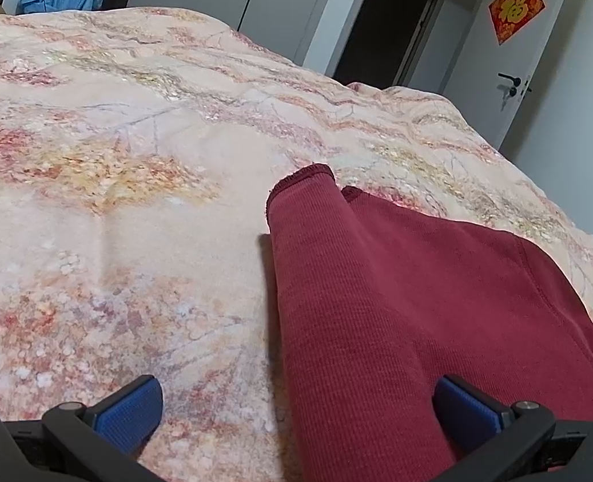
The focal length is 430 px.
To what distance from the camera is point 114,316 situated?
0.16 m

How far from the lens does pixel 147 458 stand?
0.11m

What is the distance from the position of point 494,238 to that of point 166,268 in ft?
0.65

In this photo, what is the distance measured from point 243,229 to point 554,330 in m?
0.19

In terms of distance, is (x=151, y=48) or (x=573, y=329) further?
(x=151, y=48)

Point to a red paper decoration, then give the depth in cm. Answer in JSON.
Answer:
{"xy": [516, 6], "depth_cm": 211.2}

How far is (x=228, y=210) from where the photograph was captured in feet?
0.90

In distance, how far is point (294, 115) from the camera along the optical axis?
60.9 cm

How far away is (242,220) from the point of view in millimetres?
268

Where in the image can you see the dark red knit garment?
(414, 296)

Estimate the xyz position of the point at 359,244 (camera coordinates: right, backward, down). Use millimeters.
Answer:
(28, -187, 2)

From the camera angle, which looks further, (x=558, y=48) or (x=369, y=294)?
(x=558, y=48)

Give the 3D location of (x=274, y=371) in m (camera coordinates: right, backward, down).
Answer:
(-0.009, -0.165, 0.052)

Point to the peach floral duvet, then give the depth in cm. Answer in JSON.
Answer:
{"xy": [64, 203], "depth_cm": 21.1}

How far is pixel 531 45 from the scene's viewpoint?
1.96 m

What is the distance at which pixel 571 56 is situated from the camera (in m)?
2.06

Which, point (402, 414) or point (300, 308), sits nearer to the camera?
point (402, 414)

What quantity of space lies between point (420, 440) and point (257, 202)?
21.9 centimetres

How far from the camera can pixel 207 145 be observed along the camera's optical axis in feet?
1.23

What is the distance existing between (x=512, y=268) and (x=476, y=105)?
8.374ft
